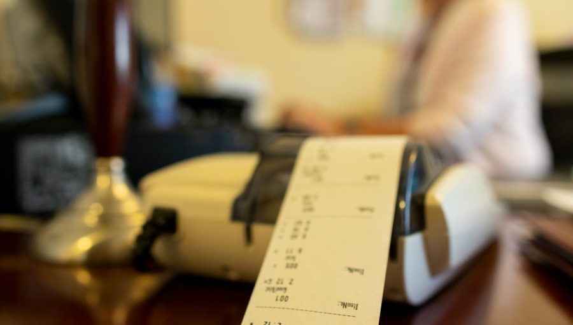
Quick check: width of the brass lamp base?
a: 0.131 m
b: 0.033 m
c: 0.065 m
c
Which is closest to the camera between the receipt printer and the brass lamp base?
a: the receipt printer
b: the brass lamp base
a
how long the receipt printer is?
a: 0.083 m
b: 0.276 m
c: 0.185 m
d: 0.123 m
c
